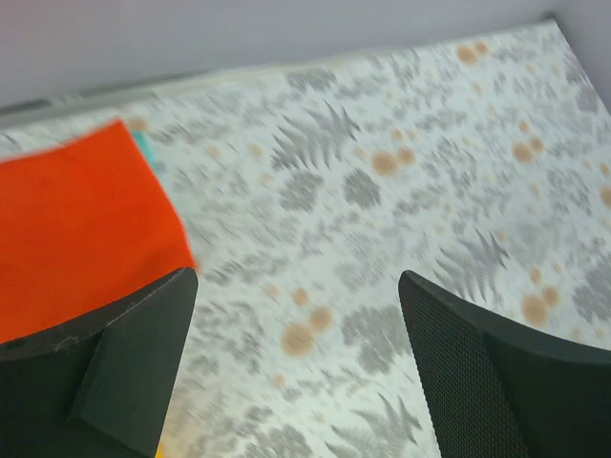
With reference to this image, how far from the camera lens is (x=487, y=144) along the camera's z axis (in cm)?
62.0

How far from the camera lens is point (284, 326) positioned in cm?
46.9

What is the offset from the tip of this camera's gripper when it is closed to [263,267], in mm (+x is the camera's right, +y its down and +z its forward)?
(-44, 27, 333)

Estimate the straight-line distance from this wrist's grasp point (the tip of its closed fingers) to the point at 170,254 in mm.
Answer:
304

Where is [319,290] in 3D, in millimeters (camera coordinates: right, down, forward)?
(28, 76, 491)

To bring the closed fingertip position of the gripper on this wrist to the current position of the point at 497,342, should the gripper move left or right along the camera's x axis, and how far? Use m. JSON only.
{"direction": "right", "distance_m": 0.043}

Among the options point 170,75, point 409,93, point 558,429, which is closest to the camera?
point 558,429

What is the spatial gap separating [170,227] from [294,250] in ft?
0.528

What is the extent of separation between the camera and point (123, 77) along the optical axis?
1.612 ft

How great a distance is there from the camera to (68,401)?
69mm

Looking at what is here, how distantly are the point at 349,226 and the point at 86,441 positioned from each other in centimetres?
46.6

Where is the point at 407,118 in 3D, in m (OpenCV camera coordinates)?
(0.175, -0.182, 0.596)

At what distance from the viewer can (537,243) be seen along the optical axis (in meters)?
0.590

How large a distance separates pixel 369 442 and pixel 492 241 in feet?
1.119

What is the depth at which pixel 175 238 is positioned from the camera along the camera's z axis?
1.390ft

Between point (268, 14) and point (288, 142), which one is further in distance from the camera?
point (288, 142)

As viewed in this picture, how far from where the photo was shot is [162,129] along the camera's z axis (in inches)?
19.75

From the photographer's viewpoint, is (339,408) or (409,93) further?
(409,93)

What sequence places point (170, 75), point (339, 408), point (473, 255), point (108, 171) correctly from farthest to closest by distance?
1. point (473, 255)
2. point (170, 75)
3. point (339, 408)
4. point (108, 171)

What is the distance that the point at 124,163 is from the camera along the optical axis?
1.394 feet

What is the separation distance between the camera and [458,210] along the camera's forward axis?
0.572 meters

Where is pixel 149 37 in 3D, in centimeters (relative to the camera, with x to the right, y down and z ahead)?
(-17.7, -23.2, 44.1)

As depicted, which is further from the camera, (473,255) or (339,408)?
(473,255)

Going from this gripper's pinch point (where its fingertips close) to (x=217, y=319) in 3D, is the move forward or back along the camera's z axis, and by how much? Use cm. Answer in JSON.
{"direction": "forward", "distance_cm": 30.4}

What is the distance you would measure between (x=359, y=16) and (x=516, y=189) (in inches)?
14.56

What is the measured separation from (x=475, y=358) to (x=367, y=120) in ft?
1.768
